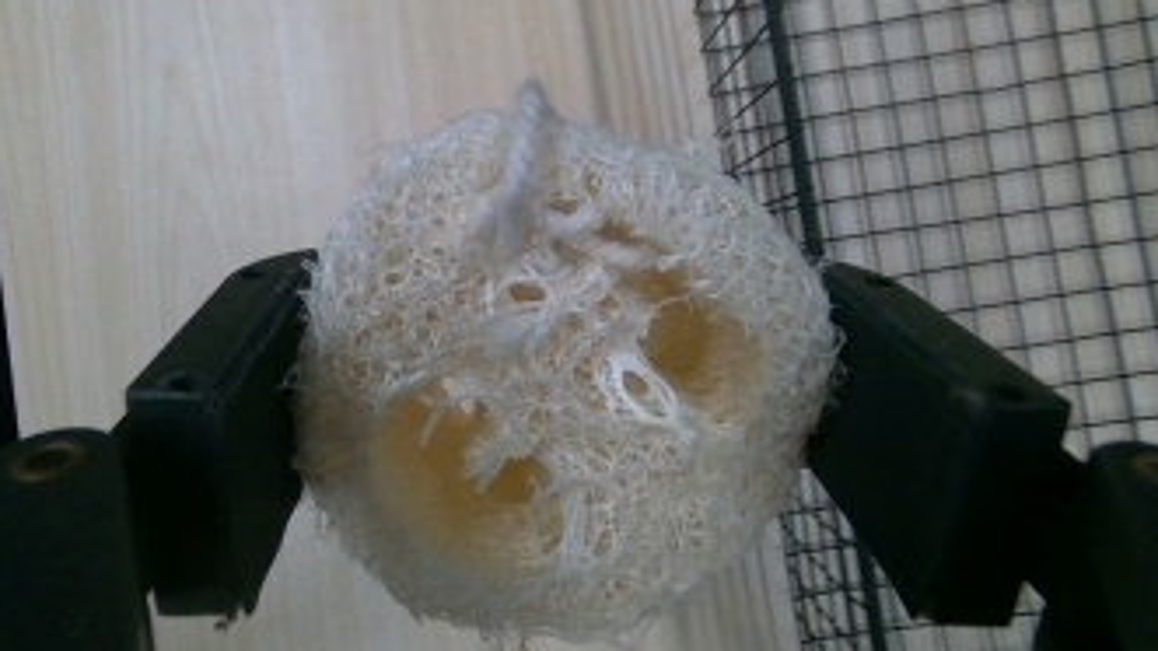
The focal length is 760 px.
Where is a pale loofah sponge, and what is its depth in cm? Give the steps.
Location: (568, 358)
Edge pixels: (313, 281), (789, 485)
Apparent size = sqrt((789 - 313)**2 + (485 - 281)**2) = 518 px
Real size ~ 5.2 cm
Distance = focal length * real size / apparent size = 760 * 5.2 / 518 = 7.6 cm
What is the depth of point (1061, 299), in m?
0.23
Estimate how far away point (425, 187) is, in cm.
7.2
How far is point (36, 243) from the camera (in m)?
0.26
